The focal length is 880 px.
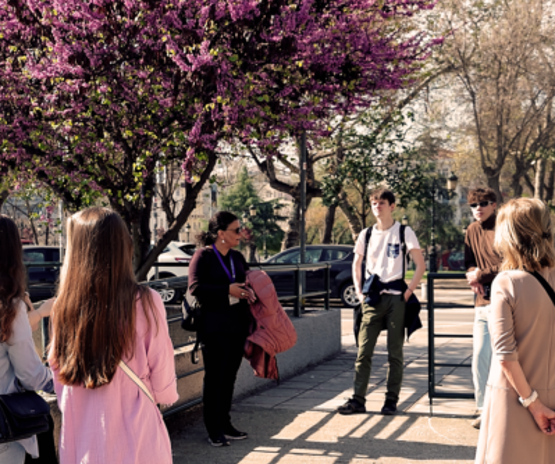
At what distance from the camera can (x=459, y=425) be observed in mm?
7547

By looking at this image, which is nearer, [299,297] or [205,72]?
[205,72]

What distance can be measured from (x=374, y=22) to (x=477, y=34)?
59.3 ft

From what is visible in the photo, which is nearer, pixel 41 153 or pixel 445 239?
pixel 41 153

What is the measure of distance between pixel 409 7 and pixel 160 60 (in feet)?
11.3

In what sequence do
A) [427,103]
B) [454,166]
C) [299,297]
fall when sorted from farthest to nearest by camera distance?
[454,166] → [427,103] → [299,297]

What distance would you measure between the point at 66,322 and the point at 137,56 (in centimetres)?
579

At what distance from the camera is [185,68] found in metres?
8.05

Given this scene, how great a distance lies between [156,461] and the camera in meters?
3.19

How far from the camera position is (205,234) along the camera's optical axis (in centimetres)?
689

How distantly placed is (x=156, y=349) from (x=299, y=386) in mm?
6422

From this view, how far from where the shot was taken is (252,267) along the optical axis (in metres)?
8.45

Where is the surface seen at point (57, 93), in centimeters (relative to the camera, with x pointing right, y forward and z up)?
(-216, 856, 136)

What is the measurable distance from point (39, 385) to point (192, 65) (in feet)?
17.1

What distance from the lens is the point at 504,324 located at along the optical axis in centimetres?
369

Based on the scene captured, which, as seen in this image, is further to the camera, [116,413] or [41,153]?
[41,153]

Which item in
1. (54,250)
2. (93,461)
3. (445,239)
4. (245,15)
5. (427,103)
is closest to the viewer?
(93,461)

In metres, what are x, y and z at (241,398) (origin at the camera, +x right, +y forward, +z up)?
(-0.36, 8.75, -1.67)

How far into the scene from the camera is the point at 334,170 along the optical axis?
3164 centimetres

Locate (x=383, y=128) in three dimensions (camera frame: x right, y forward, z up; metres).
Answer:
(3.34, 28.68, 3.29)

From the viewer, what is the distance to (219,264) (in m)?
6.89

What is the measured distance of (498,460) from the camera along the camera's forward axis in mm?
3687

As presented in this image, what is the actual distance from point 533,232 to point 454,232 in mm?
61301
